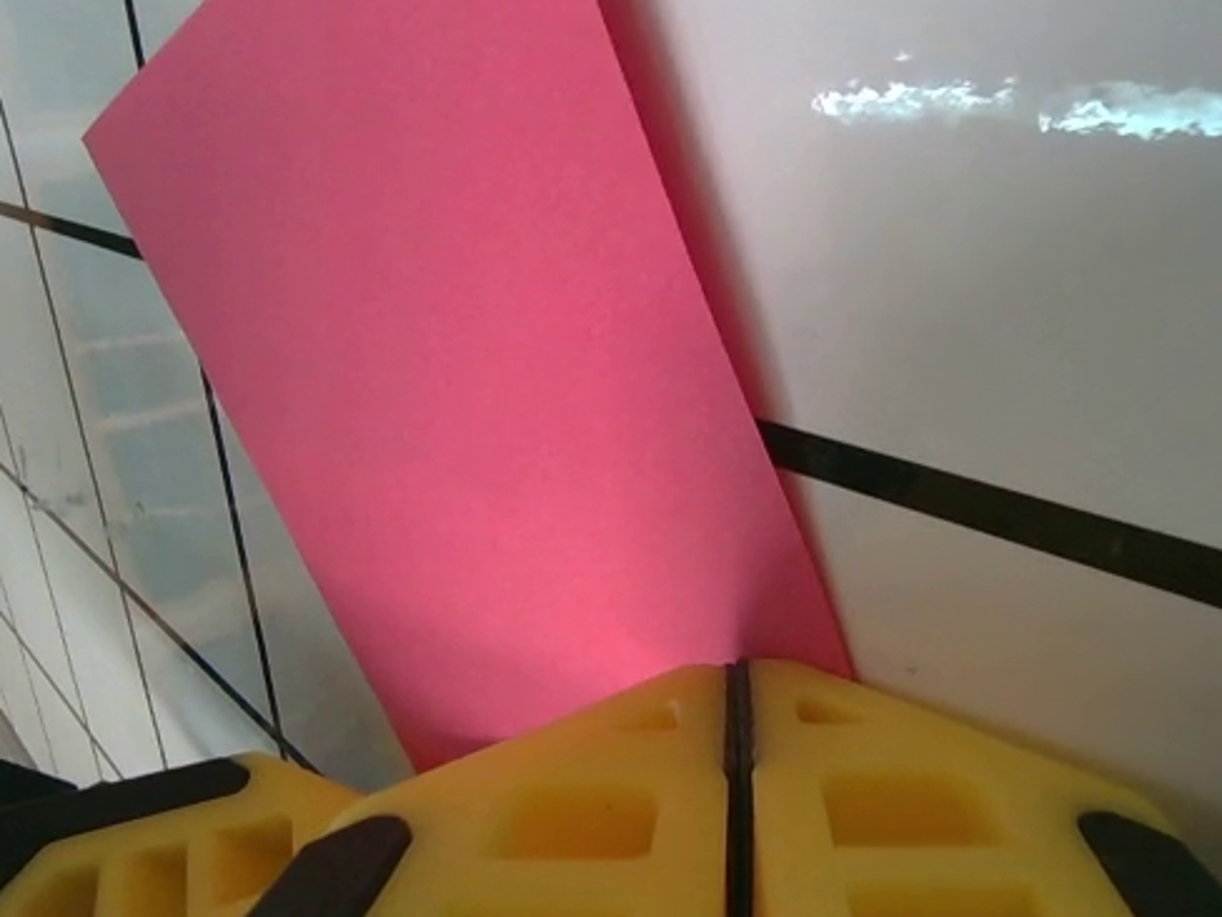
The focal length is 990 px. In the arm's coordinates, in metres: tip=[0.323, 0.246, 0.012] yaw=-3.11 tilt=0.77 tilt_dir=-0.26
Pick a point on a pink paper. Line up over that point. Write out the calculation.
Pink paper: at (379, 169)
Where the gripper would land: (756, 704)
Offset right in the picture ≈ -0.048 m
Offset up in the picture ≈ 0.050 m
Picture right, in the arm's axes = (cos(yaw), sin(yaw)) = (cos(-3.11), sin(-3.11)) = (-1.000, -0.032)
Picture up, in the arm's axes = (-sin(yaw), cos(yaw)) = (0.032, -1.000)
Move = offset right * picture right + offset up * picture up = -0.048 * (-1.000, -0.032) + 0.050 * (0.032, -1.000) = (0.050, -0.048) m
Goal = tip + move = (0.323, 0.246) + (0.050, -0.048) = (0.373, 0.198) m
Length of the move = sqrt(0.050^2 + (-0.048)^2) = 0.069 m
Lined up before the move (within 0.02 m)? 0.069 >= 0.02, so no
